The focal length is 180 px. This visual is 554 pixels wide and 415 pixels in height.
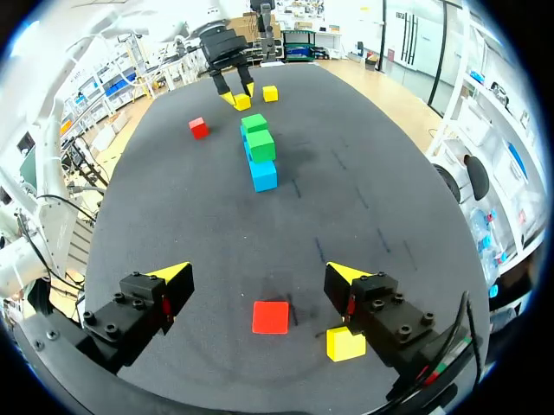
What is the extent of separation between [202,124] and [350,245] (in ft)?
1.049

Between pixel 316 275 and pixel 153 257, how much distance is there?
205mm

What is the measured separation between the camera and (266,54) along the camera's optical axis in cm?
184.6

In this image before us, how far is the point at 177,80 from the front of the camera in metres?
2.754

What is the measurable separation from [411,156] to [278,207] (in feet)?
0.911

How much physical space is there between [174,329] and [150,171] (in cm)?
27.8

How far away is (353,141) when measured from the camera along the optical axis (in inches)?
11.33

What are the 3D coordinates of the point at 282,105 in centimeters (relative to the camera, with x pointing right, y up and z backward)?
(3.8, 21.7, -37.3)

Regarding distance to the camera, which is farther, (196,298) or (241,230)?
(241,230)

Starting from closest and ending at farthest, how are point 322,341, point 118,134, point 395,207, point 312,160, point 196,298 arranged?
point 322,341 → point 196,298 → point 395,207 → point 312,160 → point 118,134

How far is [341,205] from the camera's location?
0.221m

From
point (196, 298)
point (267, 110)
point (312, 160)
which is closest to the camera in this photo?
point (196, 298)

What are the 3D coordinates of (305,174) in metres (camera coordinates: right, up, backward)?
(0.057, 0.039, -0.255)

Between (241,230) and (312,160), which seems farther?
(312,160)

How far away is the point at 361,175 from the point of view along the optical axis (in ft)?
0.799

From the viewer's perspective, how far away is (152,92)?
5.232 ft

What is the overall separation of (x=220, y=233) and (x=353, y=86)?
9.745ft

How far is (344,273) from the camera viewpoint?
8.5 centimetres

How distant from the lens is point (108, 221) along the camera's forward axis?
0.802 ft

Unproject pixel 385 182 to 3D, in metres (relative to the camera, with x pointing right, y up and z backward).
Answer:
(0.180, 0.029, -0.232)

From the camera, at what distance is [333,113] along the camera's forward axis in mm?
342

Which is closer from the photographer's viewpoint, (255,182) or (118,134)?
(255,182)

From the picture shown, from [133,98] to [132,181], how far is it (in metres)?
4.417
